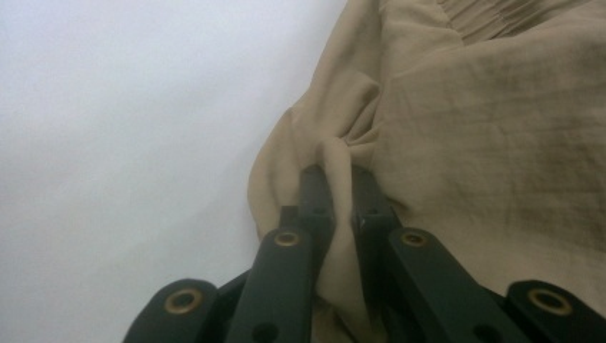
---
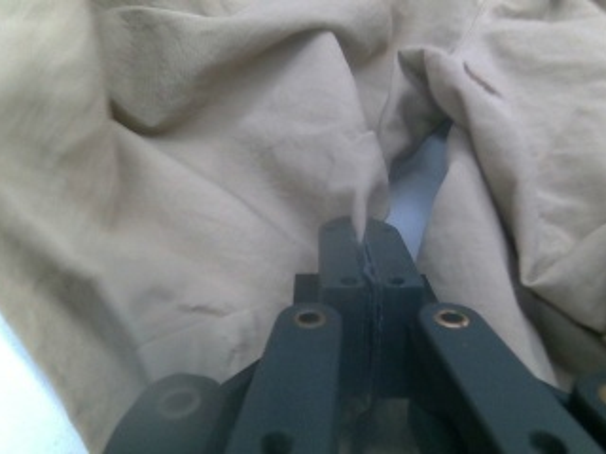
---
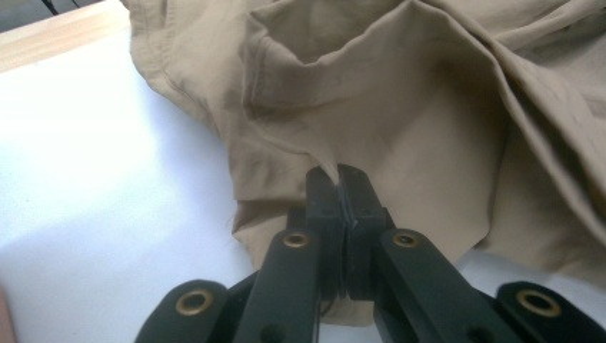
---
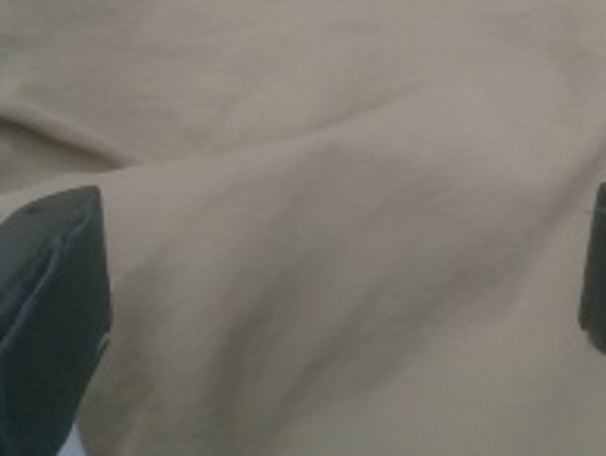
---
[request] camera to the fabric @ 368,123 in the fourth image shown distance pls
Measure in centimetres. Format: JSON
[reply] {"value_cm": 20.2}
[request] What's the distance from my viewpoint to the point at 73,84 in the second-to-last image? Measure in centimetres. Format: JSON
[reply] {"value_cm": 22.7}
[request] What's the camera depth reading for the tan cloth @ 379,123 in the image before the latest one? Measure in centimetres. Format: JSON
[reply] {"value_cm": 13.8}
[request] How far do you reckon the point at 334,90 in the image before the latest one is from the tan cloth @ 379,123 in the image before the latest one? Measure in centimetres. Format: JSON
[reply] {"value_cm": 3.3}
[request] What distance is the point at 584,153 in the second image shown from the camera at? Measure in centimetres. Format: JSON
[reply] {"value_cm": 14.5}
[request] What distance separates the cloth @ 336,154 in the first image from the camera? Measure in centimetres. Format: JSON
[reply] {"value_cm": 9.7}
